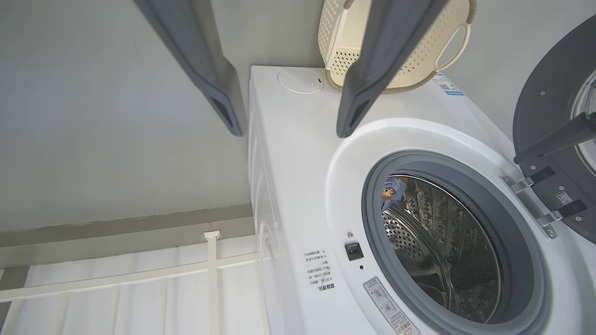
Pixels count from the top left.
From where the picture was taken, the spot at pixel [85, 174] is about 0.659 m away.
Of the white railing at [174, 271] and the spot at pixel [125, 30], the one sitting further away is the white railing at [174, 271].
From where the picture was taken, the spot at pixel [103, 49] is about 0.419 m away.
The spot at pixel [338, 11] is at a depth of 0.362 m.
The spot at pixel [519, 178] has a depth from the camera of 0.456 m.
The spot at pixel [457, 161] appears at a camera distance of 0.473 m.
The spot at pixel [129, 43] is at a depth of 0.424 m.
